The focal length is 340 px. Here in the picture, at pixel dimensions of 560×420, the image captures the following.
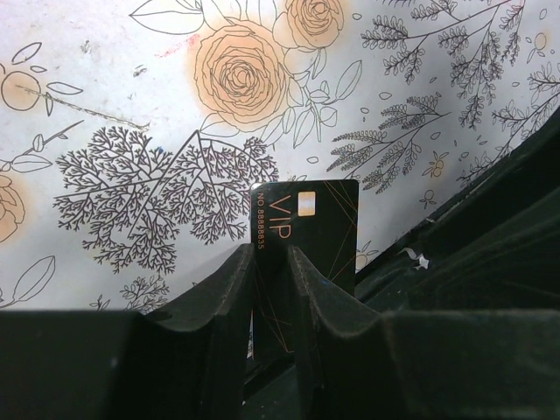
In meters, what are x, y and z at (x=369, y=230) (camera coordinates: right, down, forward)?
(0.048, 0.009, 0.172)

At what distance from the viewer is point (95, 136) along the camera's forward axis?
0.124 meters

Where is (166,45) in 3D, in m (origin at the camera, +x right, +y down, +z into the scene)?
(-0.040, -0.062, 0.127)

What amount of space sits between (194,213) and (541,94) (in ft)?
0.679

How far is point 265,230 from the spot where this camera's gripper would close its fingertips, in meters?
0.011

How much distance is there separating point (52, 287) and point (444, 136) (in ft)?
0.631

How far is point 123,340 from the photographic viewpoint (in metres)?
0.034

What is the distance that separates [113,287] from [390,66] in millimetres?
156

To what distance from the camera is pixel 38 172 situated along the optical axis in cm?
12.0

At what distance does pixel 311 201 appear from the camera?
0.157 metres

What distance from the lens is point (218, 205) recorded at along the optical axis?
14.4 cm

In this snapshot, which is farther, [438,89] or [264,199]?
[438,89]

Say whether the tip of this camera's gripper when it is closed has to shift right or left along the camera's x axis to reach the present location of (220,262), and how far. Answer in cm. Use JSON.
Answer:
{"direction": "left", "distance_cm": 2.1}

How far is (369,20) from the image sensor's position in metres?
0.152

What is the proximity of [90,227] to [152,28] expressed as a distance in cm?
7.7

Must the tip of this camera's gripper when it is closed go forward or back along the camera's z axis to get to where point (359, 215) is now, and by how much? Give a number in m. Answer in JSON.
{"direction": "forward", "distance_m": 0.019}

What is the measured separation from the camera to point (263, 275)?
0.509 feet

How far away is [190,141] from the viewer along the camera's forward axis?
0.444 feet

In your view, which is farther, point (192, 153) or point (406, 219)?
point (406, 219)

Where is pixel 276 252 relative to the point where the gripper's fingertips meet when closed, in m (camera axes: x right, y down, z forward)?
(0.003, 0.000, 0.006)

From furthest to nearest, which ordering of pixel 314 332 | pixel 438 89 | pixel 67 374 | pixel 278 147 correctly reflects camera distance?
pixel 438 89, pixel 278 147, pixel 314 332, pixel 67 374

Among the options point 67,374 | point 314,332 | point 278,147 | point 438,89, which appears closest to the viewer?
point 67,374

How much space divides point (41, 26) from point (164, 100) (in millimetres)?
44

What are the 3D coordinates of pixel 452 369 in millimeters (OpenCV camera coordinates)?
(16, 14, 31)

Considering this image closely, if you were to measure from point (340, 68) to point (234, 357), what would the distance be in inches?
4.93

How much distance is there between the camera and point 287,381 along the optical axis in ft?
0.579
